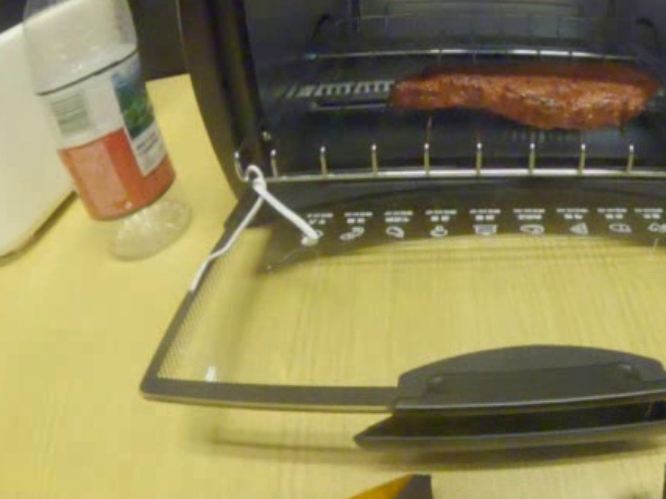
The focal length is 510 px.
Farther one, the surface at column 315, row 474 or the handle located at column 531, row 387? The surface at column 315, row 474 is the farther one.
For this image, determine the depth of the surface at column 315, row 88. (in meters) Roughly 0.326 m from the viewpoint.
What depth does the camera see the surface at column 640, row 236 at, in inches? Roughly 8.4 in.
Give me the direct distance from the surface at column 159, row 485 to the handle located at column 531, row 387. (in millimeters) My estimate is 162 mm.
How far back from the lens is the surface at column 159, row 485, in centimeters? It's 18.4 cm away.
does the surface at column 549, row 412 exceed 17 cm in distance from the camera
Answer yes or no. No.
